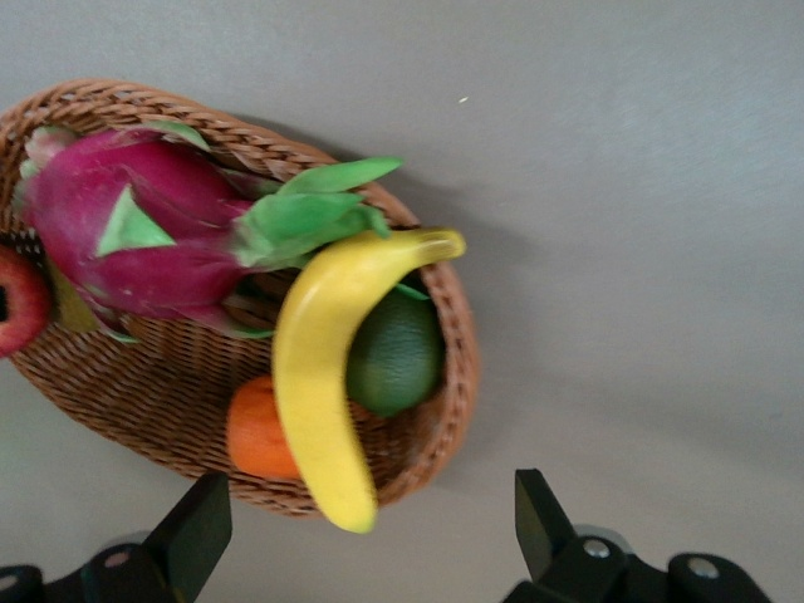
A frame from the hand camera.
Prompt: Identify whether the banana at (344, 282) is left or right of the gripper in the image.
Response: Left, no doubt.

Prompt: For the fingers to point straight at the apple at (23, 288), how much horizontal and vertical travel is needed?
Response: The move is 22.6 cm left and 5.3 cm up.

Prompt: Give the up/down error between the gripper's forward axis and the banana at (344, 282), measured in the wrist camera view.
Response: 6.1 cm up.

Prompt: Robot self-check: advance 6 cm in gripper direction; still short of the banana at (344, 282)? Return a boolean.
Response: true

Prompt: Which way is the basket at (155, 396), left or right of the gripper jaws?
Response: Left, that's it.

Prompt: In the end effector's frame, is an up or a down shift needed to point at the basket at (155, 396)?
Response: In gripper coordinates, pointing straight at the basket at (155, 396) requires the gripper to move down.

